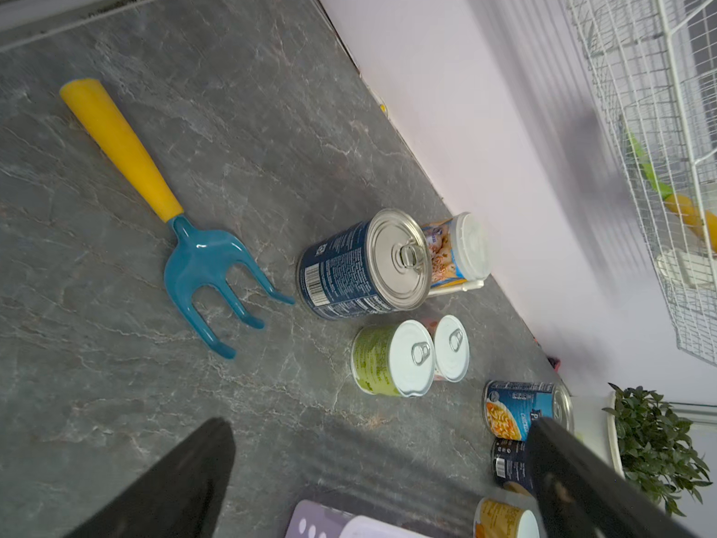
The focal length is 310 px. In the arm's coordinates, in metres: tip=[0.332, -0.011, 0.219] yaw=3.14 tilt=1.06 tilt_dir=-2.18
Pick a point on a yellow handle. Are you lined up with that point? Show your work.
Yellow handle: at (125, 151)
Spot straight below the gripper: (179, 397)
Gap right in the image ≈ -0.068 m
Gap up in the image ≈ 0.158 m
Image right, in the arm's axes = (cos(yaw), sin(yaw)) = (cos(3.14), sin(3.14)) = (-1.000, 0.002)
Image up, in the arm's axes = (-sin(yaw), cos(yaw)) = (-0.002, -1.000)
Move = gap right × image right + gap up × image up = -0.068 × (-1.000, 0.002) + 0.158 × (-0.002, -1.000) = (0.068, -0.158) m
New position = tip + move = (0.332, -0.011) + (0.068, -0.158) = (0.400, -0.169) m
Distance to move = √(0.068² + (-0.158)²) = 0.172 m
Lined up (within 0.02 m)? 0.172 ≥ 0.02, so no
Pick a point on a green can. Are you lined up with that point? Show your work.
Green can: at (389, 359)
Spot straight below the gripper: (179, 397)
Gap right in the image ≈ 0.164 m
Gap up in the image ≈ 0.027 m
Image right, in the arm's axes = (cos(yaw), sin(yaw)) = (cos(3.14), sin(3.14)) = (-1.000, 0.002)
Image up, in the arm's axes = (-sin(yaw), cos(yaw)) = (-0.002, -1.000)
Move = gap right × image right + gap up × image up = 0.164 × (-1.000, 0.002) + 0.027 × (-0.002, -1.000) = (-0.164, -0.027) m
New position = tip + move = (0.332, -0.011) + (-0.164, -0.027) = (0.168, -0.038) m
Distance to move = √((-0.164)² + (-0.027)²) = 0.166 m
Lined up (within 0.02 m)? 0.166 ≥ 0.02, so no
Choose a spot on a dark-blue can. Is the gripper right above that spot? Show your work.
Dark-blue can: at (359, 268)
Spot straight below the gripper: (179, 397)
Gap right in the image ≈ 0.086 m
Gap up in the image ≈ 0.090 m
Image right, in the arm's axes = (cos(yaw), sin(yaw)) = (cos(3.14), sin(3.14)) = (-1.000, 0.002)
Image up, in the arm's axes = (-sin(yaw), cos(yaw)) = (-0.002, -1.000)
Move = gap right × image right + gap up × image up = 0.086 × (-1.000, 0.002) + 0.090 × (-0.002, -1.000) = (-0.086, -0.090) m
New position = tip + move = (0.332, -0.011) + (-0.086, -0.090) = (0.246, -0.101) m
Distance to move = √((-0.086)² + (-0.090)²) = 0.124 m
Lined up (within 0.02 m)? 0.124 ≥ 0.02, so no
